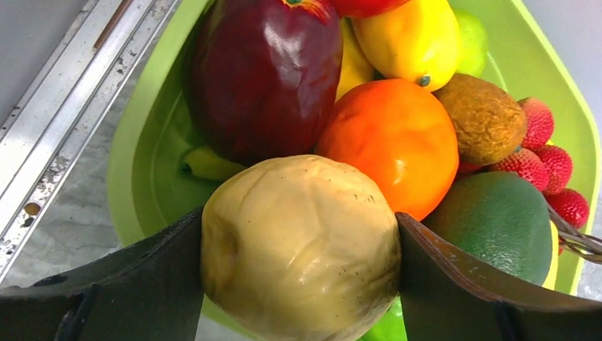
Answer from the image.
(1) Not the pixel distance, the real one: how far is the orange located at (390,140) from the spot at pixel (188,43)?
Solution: About 10.0cm
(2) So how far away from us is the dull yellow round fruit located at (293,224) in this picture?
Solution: About 11.1cm
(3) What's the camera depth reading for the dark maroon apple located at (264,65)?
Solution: About 14.7cm
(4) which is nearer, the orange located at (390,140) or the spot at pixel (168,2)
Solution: The orange located at (390,140)
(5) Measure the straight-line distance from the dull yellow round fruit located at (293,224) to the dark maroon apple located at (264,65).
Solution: About 7.0cm
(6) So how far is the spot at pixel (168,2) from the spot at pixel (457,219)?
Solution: About 21.8cm
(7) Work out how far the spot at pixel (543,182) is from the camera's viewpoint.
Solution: About 23.6cm
